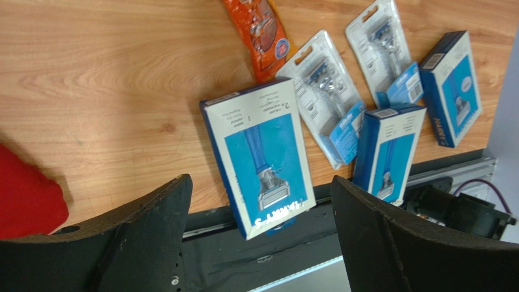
Should someone behind the camera, looking the same way, grab the red cloth located at (33, 206) with their left or right hand if they want to reach across their body?

Right.

Starting above the pale blue pack located at (391, 125), does the gripper need to move left in the image to reach the orange snack packet located at (254, 16)?

Yes.

Suppose a toss meant for the pale blue pack located at (391, 125) hit the orange snack packet located at (254, 16) instead. Did it go wide to the left or right of the target, as seen by the camera?

Left.

